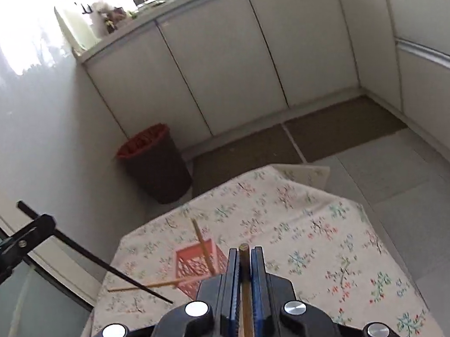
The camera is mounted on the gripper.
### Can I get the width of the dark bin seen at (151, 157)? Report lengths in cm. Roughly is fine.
23

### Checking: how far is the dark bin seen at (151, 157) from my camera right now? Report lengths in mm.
1026

